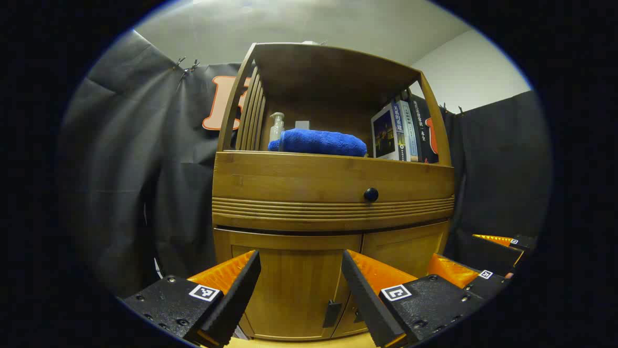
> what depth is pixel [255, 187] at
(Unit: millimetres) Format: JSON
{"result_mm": 262}
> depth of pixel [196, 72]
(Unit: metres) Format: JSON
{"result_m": 0.581}
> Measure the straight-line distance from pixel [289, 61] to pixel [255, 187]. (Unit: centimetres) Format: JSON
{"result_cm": 48.3}
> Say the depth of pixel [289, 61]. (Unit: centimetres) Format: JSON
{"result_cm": 43.8}
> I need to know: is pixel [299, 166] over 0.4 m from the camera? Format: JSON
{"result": false}
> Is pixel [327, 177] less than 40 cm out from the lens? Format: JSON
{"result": true}
